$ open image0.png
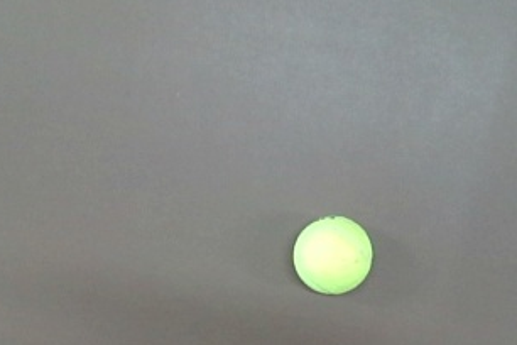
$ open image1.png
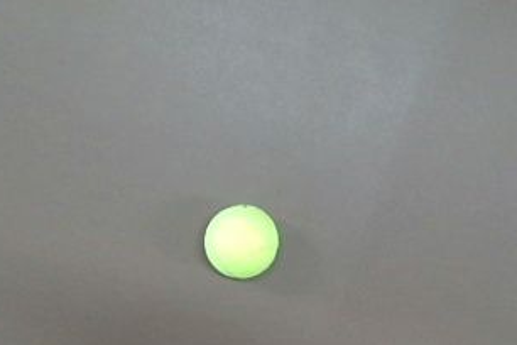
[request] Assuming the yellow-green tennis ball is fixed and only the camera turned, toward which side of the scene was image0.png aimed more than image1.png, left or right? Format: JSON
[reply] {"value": "left"}
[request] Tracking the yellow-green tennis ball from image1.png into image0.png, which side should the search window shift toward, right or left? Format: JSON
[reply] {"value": "right"}
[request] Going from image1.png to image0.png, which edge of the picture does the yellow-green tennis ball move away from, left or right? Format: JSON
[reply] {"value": "left"}
